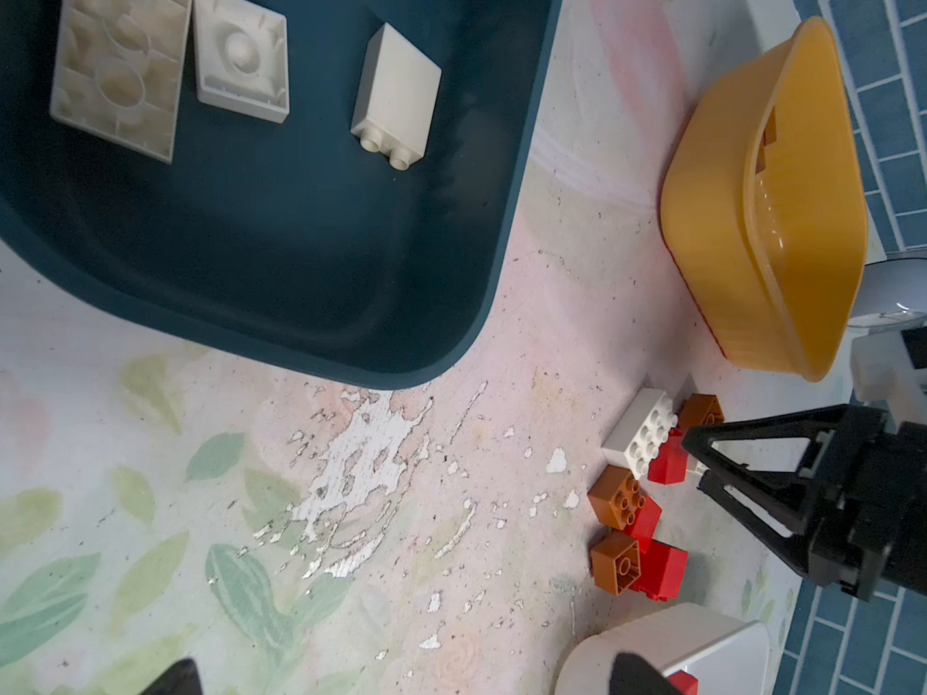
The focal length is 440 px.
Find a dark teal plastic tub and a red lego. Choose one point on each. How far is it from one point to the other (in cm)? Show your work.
Dark teal plastic tub: pixel (323, 263), depth ≈ 19.6 cm
Red lego: pixel (665, 561), depth ≈ 34.9 cm
Difference across the image ≈ 30.0 cm
Depth difference = 34.9 - 19.6 = 15.3 cm
Distance = sqrt(difference across the image^2 + depth difference^2) = sqrt(30.0^2 + 15.3^2) = 33.7 cm
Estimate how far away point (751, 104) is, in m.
0.287
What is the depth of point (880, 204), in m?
0.599
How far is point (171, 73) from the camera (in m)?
0.145
